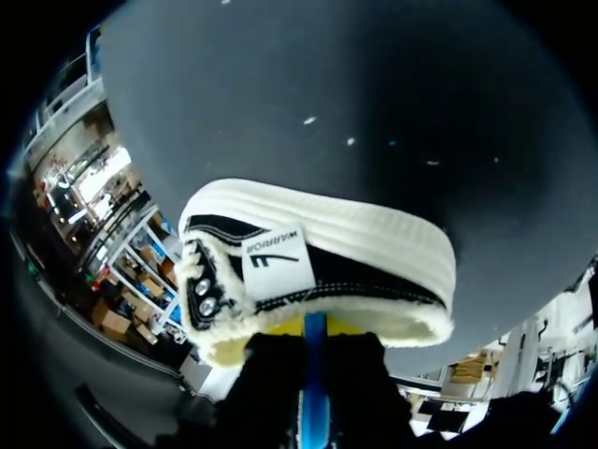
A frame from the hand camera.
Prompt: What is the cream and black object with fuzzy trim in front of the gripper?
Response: It is a shoe with a fuzzy lining.

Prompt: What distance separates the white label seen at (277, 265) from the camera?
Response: roughly 3.6 in

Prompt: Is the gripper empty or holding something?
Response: Holding something

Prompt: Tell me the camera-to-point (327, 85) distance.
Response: roughly 2.6 in

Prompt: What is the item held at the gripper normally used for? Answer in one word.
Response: Walking

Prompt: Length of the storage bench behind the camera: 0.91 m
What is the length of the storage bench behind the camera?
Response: The storage bench behind the camera is 0.91 m long.

